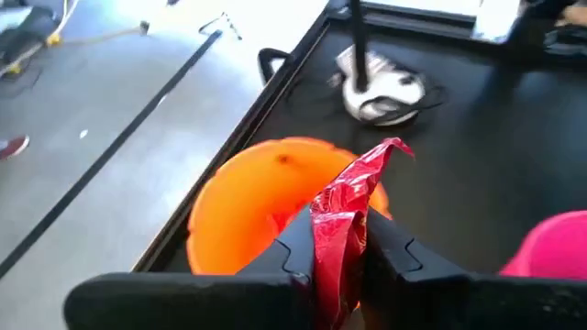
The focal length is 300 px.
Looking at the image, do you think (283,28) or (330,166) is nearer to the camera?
(330,166)

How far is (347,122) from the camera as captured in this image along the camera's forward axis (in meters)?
0.479

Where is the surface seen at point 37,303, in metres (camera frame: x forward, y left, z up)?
(1.305, 1.151, -0.604)

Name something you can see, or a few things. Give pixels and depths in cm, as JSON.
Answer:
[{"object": "red candy", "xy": [348, 207], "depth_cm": 8.2}]

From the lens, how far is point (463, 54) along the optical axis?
523mm

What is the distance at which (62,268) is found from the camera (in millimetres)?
1374

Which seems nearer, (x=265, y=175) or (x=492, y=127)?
(x=265, y=175)

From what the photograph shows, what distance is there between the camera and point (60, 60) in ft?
7.203

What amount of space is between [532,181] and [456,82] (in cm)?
19.5

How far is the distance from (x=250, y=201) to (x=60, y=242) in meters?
1.605

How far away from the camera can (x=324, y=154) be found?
30.3 cm

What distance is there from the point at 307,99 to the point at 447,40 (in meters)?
0.281

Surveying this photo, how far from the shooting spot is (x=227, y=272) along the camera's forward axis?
280mm

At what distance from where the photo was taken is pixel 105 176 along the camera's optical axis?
1.607m

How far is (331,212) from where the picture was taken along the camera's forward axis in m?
0.081

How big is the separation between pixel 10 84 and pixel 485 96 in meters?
2.925

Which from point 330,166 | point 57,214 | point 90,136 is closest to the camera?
point 330,166

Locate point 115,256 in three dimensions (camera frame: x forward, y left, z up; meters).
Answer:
(1.371, 0.845, -0.411)
